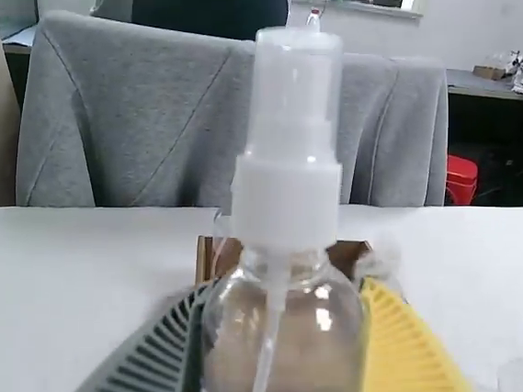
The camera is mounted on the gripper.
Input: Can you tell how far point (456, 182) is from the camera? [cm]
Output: 156.5
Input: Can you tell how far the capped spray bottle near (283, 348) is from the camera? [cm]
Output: 9.1
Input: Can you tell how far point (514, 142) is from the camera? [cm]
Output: 185.6
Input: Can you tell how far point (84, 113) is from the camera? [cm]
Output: 45.8
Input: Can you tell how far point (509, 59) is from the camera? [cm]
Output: 212.3
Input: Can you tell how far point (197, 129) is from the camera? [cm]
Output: 47.4
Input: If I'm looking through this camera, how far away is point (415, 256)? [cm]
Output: 46.1
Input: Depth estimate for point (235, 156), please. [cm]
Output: 49.3
